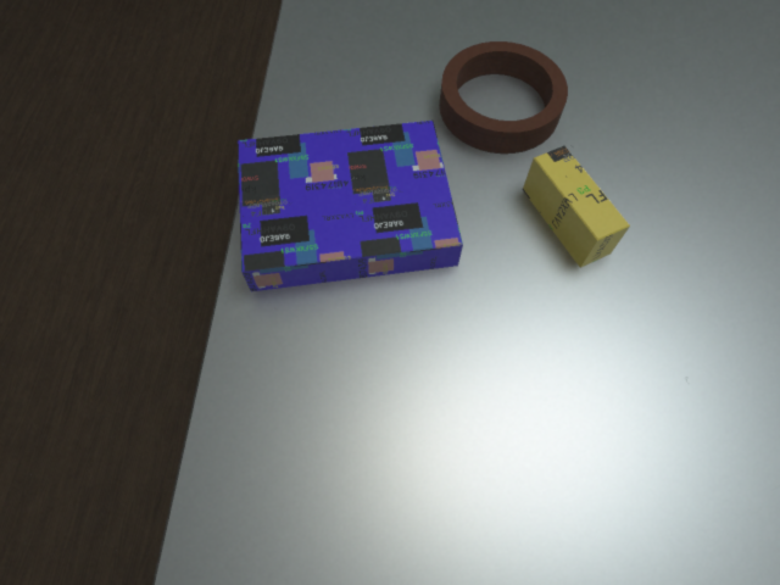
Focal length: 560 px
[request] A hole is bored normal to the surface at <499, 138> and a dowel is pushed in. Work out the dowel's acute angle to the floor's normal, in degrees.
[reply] About 89°.
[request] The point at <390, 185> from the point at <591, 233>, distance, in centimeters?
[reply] About 14 cm.
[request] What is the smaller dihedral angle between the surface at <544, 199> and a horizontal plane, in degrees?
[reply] About 90°.
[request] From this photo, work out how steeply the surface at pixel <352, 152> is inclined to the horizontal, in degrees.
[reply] About 0°.
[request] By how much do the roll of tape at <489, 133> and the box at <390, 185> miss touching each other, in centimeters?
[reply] About 2 cm.
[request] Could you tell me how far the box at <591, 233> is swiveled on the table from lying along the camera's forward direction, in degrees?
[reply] About 27°.
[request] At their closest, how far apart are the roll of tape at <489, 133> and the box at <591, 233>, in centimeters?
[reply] About 3 cm.
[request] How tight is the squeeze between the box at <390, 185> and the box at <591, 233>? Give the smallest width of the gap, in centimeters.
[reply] About 6 cm.
